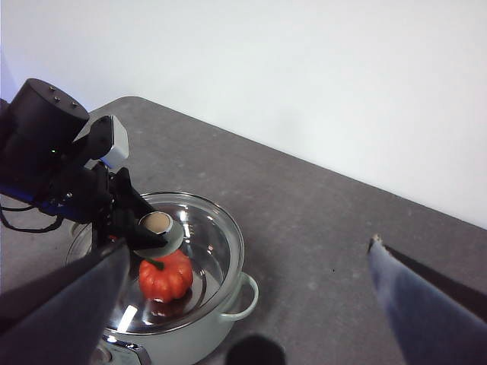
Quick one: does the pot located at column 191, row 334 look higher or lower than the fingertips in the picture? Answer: lower
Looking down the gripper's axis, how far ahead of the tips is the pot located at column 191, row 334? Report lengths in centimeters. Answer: about 21.3 centimeters
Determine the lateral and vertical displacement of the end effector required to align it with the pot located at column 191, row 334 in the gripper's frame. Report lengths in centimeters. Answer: 7.1 centimeters left; 25.9 centimeters down
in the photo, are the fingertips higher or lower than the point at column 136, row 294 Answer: higher
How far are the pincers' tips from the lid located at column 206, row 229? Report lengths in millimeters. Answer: about 436 millimeters
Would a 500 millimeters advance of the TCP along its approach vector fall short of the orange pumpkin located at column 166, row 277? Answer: nope
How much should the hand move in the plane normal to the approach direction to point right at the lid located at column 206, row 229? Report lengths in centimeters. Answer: 6.9 centimeters left; 20.4 centimeters down
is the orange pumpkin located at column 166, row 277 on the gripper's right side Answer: nope
